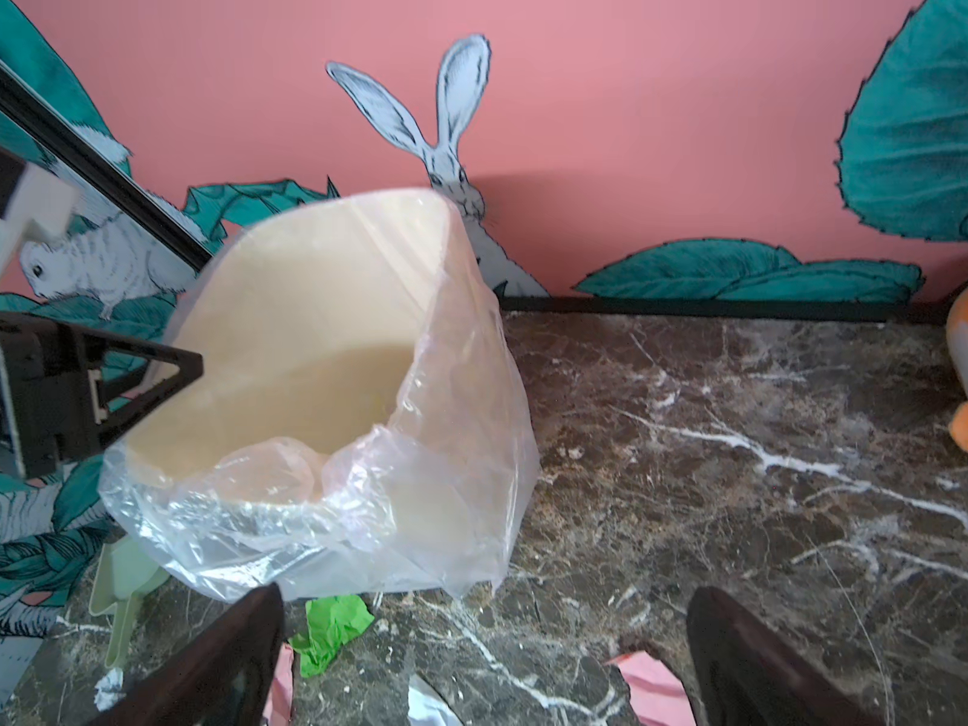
> Horizontal and vertical move so the jaws point at the green scrap at [333, 627]?
left: 145 millimeters / down: 304 millimeters
> The green scrap at [333, 627] is how far from the camera?
407 millimeters
